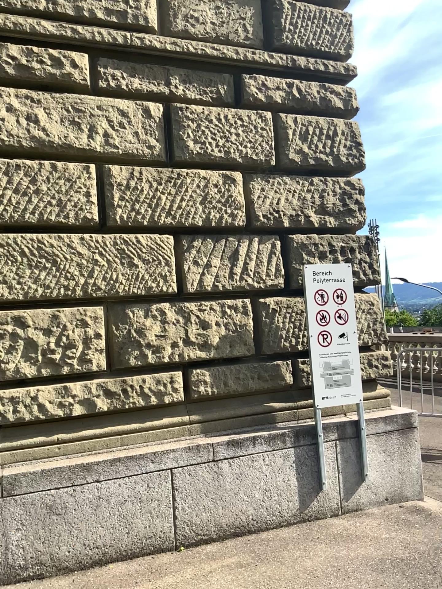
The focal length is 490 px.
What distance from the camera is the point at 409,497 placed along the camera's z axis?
3.97 metres

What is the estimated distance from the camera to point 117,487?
3199 mm

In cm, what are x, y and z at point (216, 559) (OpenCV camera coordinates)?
(-2, 171, 309)

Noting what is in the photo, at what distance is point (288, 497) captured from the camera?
3580 millimetres

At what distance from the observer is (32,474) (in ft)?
9.94

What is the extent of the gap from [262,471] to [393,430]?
1.20 metres

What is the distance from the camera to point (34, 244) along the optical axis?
3279 millimetres

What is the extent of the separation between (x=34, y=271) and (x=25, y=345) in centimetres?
49

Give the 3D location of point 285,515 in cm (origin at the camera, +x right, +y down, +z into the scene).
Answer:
(47, 164, 355)

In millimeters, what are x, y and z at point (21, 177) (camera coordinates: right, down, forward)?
(-1343, -748, 3311)

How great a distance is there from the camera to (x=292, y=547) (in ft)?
10.5

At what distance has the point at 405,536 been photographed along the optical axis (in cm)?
334

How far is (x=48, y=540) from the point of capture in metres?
3.02

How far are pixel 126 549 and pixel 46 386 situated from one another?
3.85 ft

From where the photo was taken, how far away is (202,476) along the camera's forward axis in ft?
11.2
